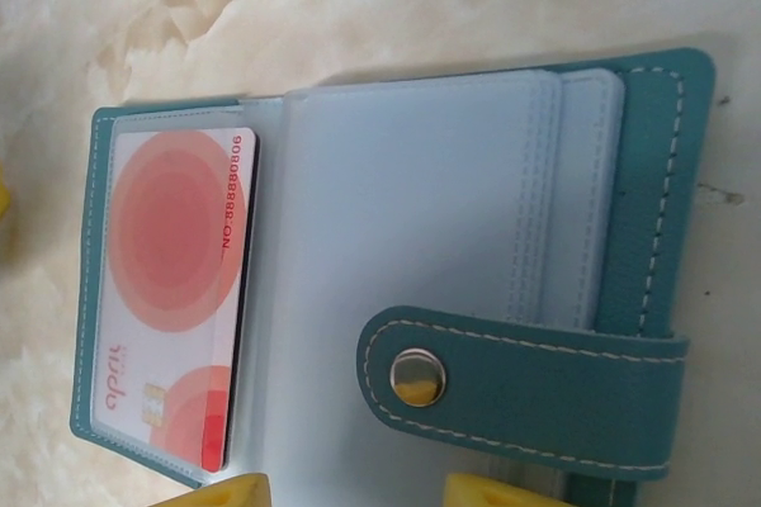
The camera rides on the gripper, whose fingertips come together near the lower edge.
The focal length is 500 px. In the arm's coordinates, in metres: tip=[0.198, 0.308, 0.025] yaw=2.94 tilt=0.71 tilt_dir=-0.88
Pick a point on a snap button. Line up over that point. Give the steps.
Snap button: at (419, 373)
Where the gripper would land: (381, 484)
Error right in the picture: about 0.012 m
Error up in the picture: about 0.025 m
Picture right, in the arm's axes = (cos(yaw), sin(yaw)) = (cos(2.94), sin(2.94)) = (-0.980, 0.200)
Picture up, in the arm's axes = (-sin(yaw), cos(yaw)) = (-0.200, -0.980)
Move = error right * picture right + error up * picture up = 0.012 * (-0.980, 0.200) + 0.025 * (-0.200, -0.980) = (-0.017, -0.022) m
Goal = tip + move = (0.198, 0.308) + (-0.017, -0.022) = (0.181, 0.286) m
Length of the move = sqrt((-0.017)^2 + (-0.022)^2) = 0.028 m
Lined up to begin with (within 0.02 m)? 0.028 >= 0.02, so no
